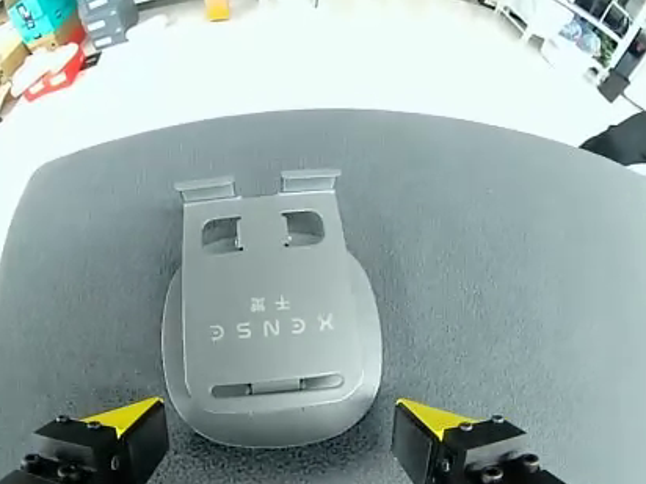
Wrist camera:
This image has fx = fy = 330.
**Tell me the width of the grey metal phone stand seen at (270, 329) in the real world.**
8.3 centimeters

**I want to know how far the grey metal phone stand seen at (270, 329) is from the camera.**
10.4 centimeters

